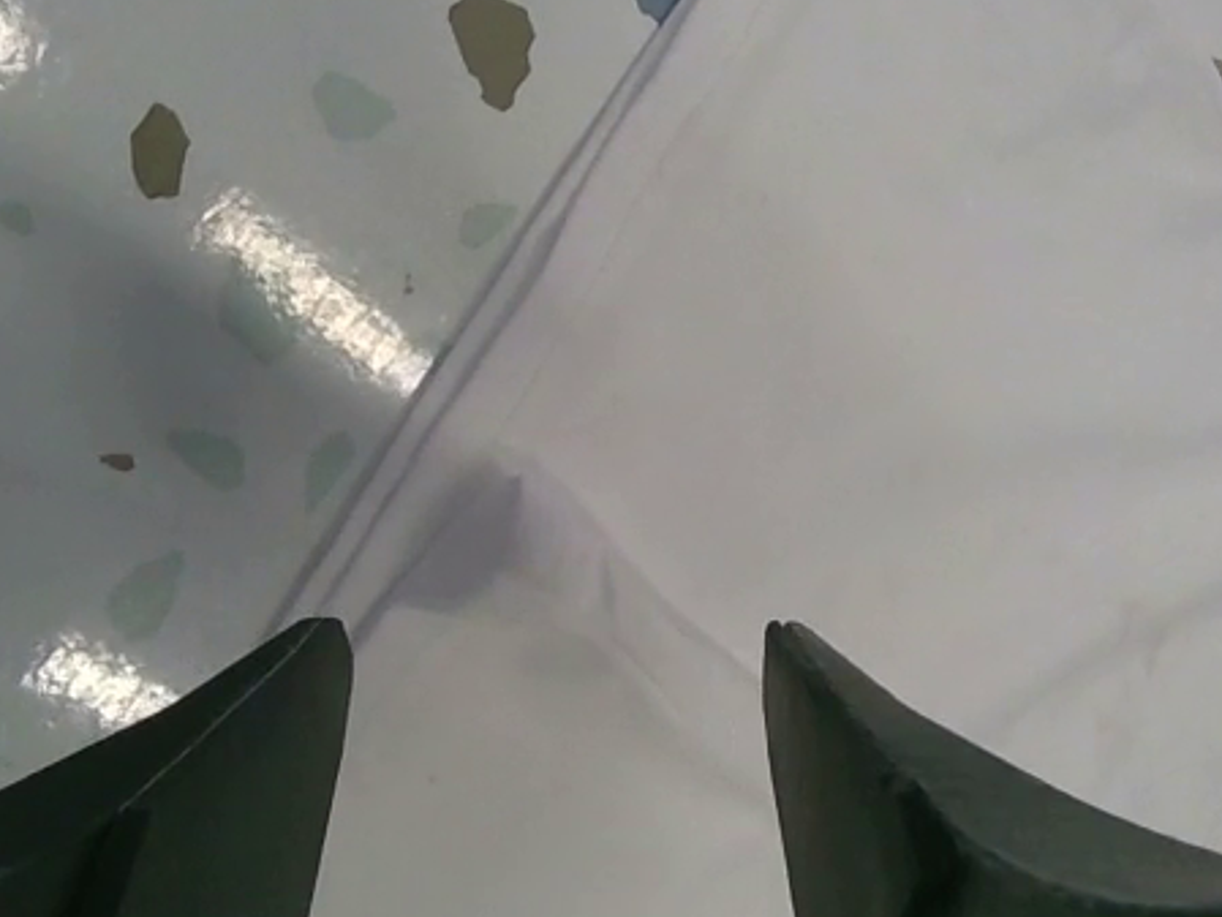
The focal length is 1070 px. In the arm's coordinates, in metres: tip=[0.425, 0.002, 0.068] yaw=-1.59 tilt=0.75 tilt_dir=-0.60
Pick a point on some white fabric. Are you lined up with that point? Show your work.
White fabric: at (923, 341)
Going straight down, the gripper lands at: (423, 533)
Offset right in the image ≈ 0.120 m
Offset up in the image ≈ 0.030 m
Image right, in the arm's axes = (cos(yaw), sin(yaw)) = (cos(-1.59), sin(-1.59)) = (-0.019, -1.000)
Image up, in the arm's axes = (-sin(yaw), cos(yaw)) = (1.000, -0.019)
Move = offset right × image right + offset up × image up = 0.120 × (-0.019, -1.000) + 0.030 × (1.000, -0.019) = (0.028, -0.121) m
Target = tip + move = (0.425, 0.002) + (0.028, -0.121) = (0.453, -0.119) m
Distance to move = √(0.028² + (-0.121)²) = 0.124 m
Lined up (within 0.02 m)? 0.124 ≥ 0.02, so no
